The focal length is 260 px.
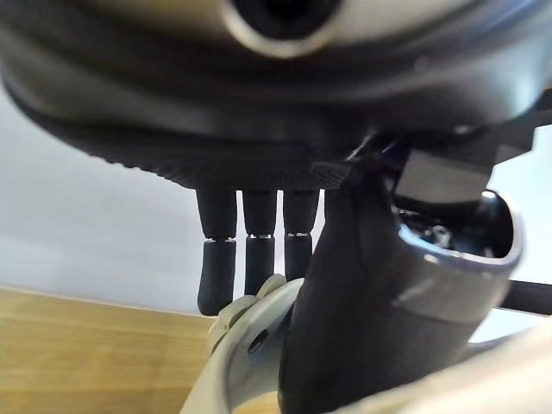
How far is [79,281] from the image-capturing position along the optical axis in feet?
0.574

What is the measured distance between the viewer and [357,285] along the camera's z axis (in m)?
0.062

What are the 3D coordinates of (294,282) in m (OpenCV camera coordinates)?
(0.002, 0.031, 0.125)

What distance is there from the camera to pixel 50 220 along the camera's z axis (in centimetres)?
16.8

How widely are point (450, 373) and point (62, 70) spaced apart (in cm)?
11.0

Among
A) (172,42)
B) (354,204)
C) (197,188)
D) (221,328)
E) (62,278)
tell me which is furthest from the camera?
(62,278)

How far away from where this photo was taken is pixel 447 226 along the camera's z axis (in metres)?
0.060

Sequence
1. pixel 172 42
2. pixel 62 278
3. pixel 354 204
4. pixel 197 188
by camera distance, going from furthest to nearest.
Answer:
1. pixel 62 278
2. pixel 197 188
3. pixel 354 204
4. pixel 172 42

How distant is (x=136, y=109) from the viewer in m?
0.050

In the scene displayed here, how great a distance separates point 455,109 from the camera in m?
0.048

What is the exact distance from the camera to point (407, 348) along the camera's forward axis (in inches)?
2.47

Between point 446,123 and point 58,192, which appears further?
point 58,192

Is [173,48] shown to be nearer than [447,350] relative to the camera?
Yes

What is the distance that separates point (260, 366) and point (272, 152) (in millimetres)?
92

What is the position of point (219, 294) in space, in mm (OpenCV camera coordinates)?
(-36, 40, 135)

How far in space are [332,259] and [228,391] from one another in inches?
2.62

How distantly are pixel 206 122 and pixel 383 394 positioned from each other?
8.1cm

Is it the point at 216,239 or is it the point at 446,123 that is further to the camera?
the point at 216,239

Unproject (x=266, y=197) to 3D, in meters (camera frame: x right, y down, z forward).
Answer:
(-0.012, -0.010, 0.137)

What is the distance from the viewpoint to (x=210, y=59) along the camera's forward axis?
0.044 meters

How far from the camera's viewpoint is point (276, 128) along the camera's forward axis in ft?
0.174

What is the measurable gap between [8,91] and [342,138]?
0.064 m
